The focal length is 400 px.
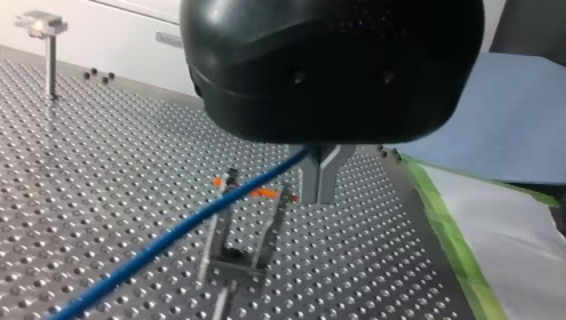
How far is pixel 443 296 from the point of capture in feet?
1.386

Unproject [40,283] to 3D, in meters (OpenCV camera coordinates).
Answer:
(-0.184, 0.083, 0.303)

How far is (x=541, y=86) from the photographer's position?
3.357 feet

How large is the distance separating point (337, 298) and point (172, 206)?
193 mm

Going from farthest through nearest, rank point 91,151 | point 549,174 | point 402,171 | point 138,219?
point 549,174
point 402,171
point 91,151
point 138,219

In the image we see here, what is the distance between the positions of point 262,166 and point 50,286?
1.039ft

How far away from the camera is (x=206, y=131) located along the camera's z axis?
2.033 ft

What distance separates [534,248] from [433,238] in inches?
7.31

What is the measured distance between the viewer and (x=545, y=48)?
113.8cm

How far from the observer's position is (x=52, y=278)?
30.9cm

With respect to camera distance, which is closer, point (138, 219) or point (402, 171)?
point (138, 219)

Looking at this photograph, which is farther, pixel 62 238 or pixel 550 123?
pixel 550 123

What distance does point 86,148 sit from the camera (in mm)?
482

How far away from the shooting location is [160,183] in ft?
1.510

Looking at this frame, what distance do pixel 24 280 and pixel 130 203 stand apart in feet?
0.423

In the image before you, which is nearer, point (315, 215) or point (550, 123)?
point (315, 215)

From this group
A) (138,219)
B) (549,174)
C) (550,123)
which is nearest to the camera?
(138,219)

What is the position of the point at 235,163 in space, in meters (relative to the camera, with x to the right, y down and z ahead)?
(-0.071, -0.013, 0.555)

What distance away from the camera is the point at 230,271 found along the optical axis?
0.636 feet

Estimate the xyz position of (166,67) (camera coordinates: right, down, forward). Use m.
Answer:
(-0.317, -0.275, 1.062)

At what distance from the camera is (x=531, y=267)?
540 millimetres

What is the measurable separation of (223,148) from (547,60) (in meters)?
1.001
